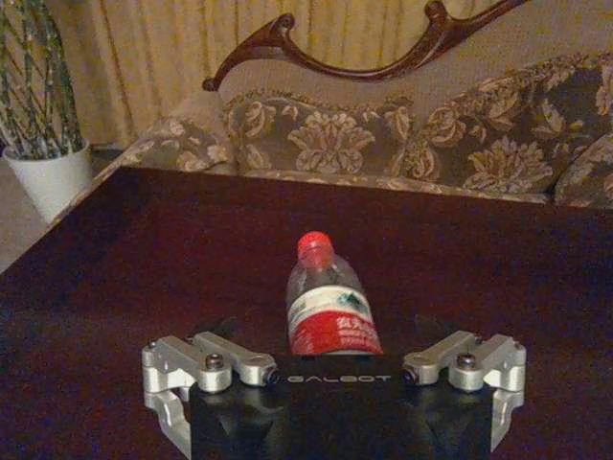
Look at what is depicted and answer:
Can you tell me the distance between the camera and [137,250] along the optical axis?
0.387m

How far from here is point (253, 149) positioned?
138.6 cm

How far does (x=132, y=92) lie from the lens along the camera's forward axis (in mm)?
2140

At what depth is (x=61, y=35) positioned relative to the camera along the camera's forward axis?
6.498 ft

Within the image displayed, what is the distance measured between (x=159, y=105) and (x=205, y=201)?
2002 mm

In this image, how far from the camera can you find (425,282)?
0.370 m

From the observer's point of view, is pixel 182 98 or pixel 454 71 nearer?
pixel 454 71

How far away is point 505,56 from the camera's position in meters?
1.389

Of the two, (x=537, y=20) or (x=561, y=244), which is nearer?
(x=561, y=244)

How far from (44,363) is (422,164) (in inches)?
51.98

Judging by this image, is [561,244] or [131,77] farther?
[131,77]

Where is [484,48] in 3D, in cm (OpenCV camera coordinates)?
(66.7, -70.3, 141.5)

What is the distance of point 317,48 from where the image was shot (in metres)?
1.975

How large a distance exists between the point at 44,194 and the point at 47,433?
175.9cm

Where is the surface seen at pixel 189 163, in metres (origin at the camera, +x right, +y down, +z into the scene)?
(-0.350, -0.209, 1.113)

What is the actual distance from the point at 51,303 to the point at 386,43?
2029 mm

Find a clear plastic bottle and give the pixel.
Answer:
(327, 310)

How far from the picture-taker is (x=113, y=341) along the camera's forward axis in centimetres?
29.4
